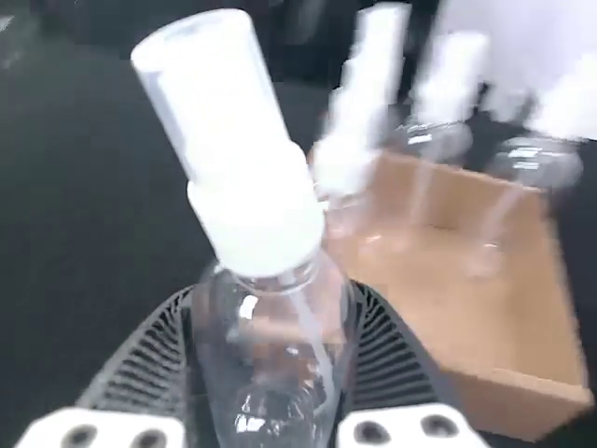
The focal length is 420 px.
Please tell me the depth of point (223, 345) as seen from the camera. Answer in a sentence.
Along the camera's viewing axis, point (223, 345) is 10.1 cm out.
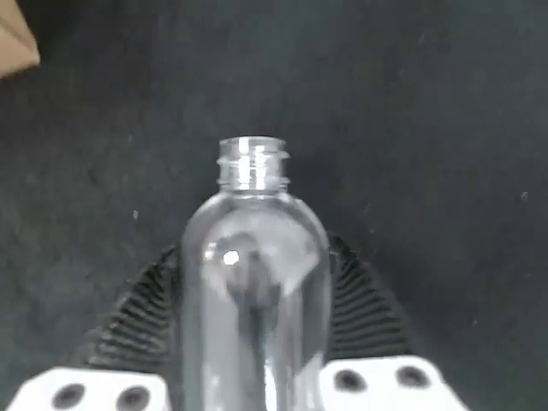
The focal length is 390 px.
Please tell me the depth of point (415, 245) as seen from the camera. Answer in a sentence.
Along the camera's viewing axis, point (415, 245) is 14.2 cm out.
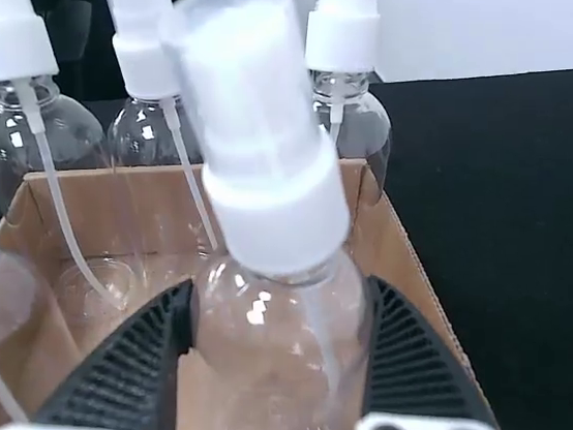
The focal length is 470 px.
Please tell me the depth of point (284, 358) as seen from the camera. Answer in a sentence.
Along the camera's viewing axis, point (284, 358) is 10.6 cm out.
